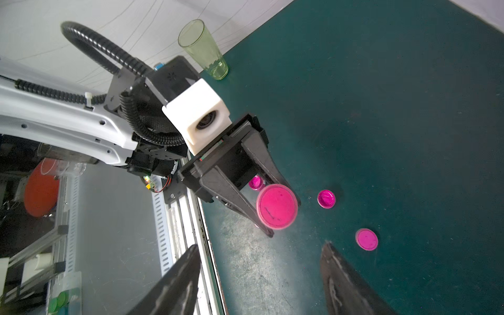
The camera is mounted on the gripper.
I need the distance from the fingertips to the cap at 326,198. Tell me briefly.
About 11.6 in.
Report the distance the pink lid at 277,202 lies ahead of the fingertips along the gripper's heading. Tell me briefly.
Roughly 1.8 in ahead of the tips.
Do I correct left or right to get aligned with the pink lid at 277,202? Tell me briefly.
Right, judging by the image.
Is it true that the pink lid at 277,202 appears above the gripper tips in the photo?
Yes.
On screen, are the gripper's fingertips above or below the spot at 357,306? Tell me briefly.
The gripper's fingertips appear above the spot at 357,306 in the shot.
